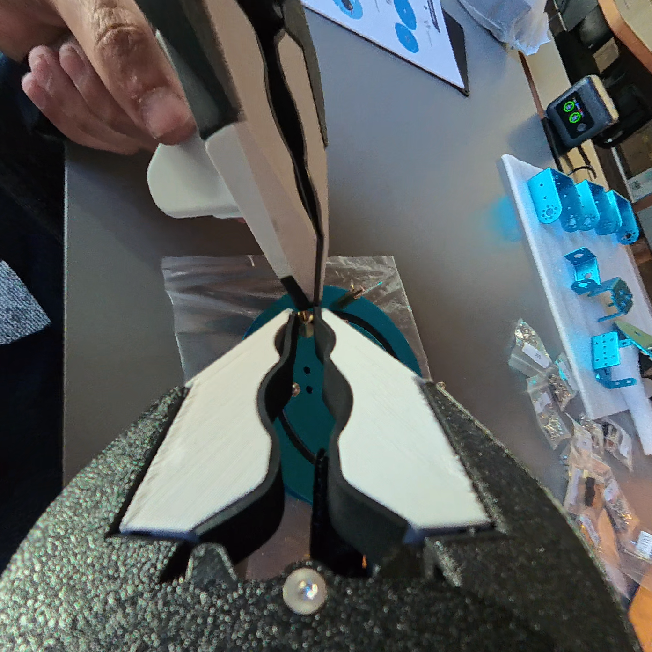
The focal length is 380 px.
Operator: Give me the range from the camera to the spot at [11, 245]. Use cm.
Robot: 26.8 cm, roughly.
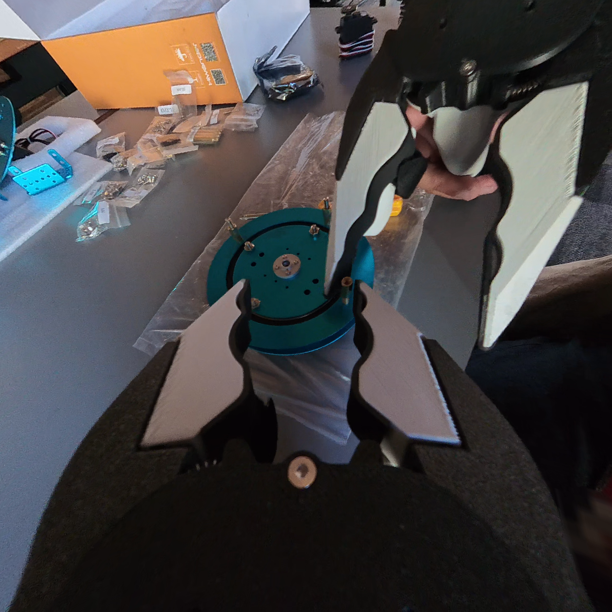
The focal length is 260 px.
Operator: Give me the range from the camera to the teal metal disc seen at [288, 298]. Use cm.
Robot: 17.1 cm, roughly.
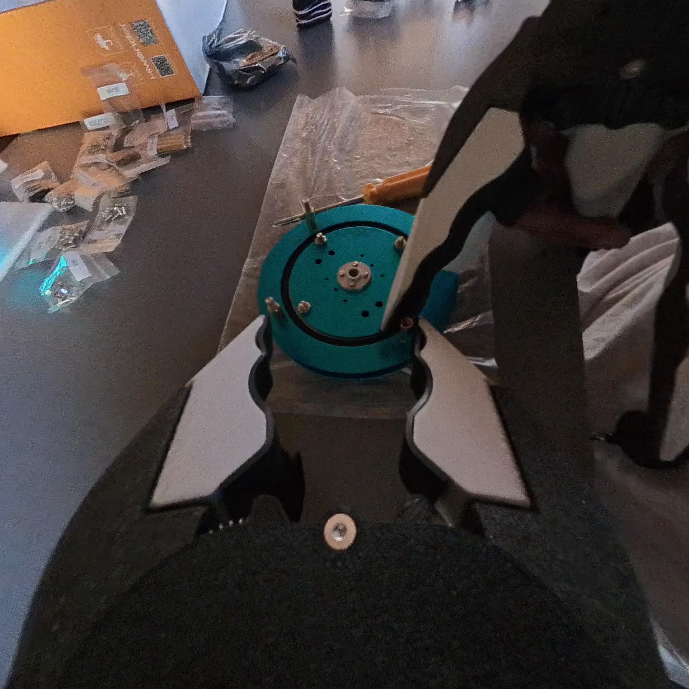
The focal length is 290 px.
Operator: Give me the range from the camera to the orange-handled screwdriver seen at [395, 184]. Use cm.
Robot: 21.6 cm, roughly.
